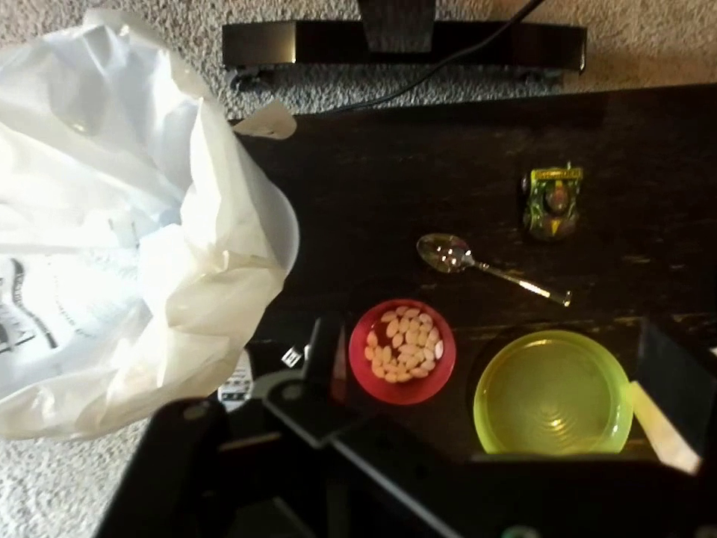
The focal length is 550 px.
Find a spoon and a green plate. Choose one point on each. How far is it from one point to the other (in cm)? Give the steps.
Spoon: at (491, 272), depth: about 65.2 cm
Green plate: at (555, 397), depth: about 65.7 cm
Gap in the image plane: about 16.8 cm
Depth gap = 65.7 - 65.2 = 0.5 cm
Total distance = sqrt(gap in the image plane^2 + depth gap^2) = sqrt(16.8^2 + 0.5^2) = 16.8 cm
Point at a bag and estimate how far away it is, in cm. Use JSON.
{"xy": [96, 246], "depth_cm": 47.8}
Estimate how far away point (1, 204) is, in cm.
39.1
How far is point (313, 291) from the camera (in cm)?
66.6
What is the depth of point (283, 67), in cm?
103.4
